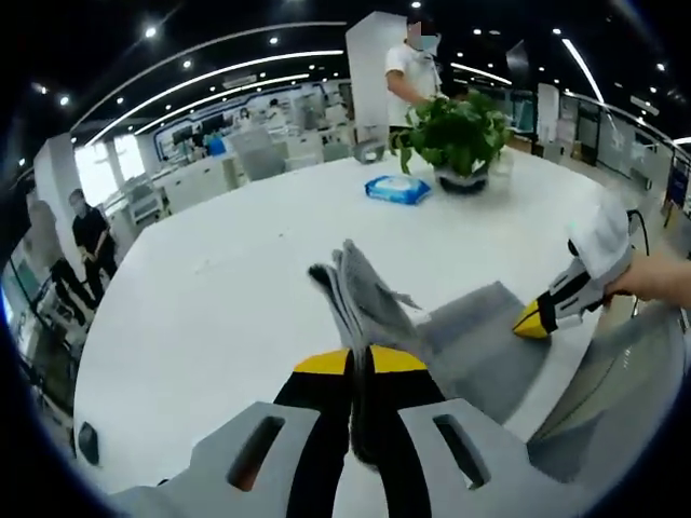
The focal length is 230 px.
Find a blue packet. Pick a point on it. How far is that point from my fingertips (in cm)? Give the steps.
Where the fingertips would meet: at (349, 340), depth ≈ 12.4 cm
Blue packet: at (400, 189), depth ≈ 60.4 cm
Ahead = object depth - fingertip depth = 60.4 - 12.4 = 48.0 cm
Right of the fingertips ≈ 12.8 cm
Down from the fingertips ≈ -22.0 cm
Distance = √(ahead² + right² + down²) = √(48.0² + 12.8² + (-22.0)²) = 54.3 cm
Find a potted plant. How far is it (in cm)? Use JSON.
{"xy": [459, 137], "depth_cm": 51.1}
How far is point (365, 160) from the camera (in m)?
0.985
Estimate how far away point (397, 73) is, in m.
1.152
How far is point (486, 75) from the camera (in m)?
3.597
